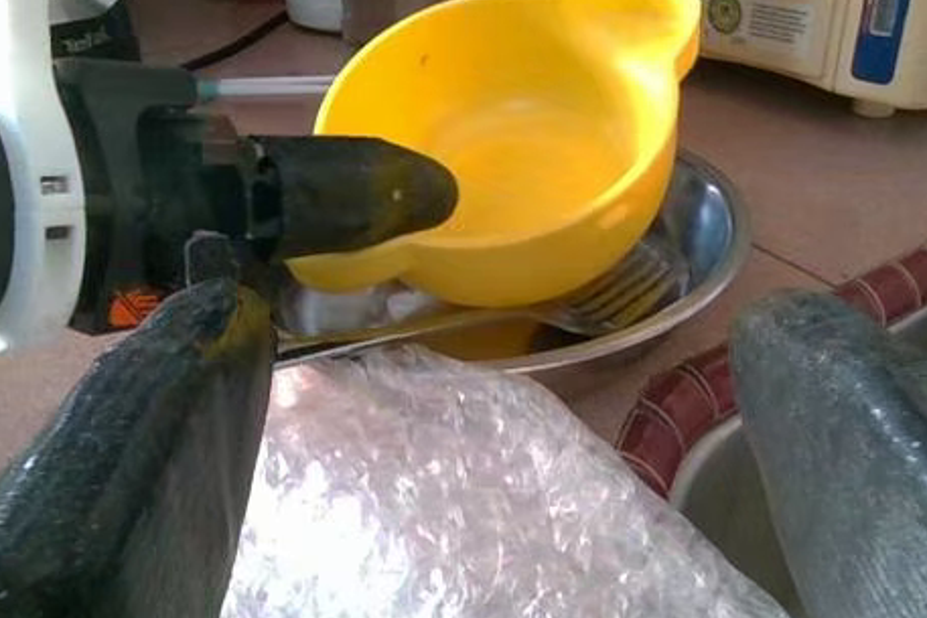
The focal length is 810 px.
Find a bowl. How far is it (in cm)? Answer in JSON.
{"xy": [506, 132], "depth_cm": 28.1}
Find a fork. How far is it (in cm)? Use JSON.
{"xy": [619, 290], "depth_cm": 24.4}
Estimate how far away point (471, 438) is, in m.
0.157
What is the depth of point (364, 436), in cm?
16.0
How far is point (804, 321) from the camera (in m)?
0.085
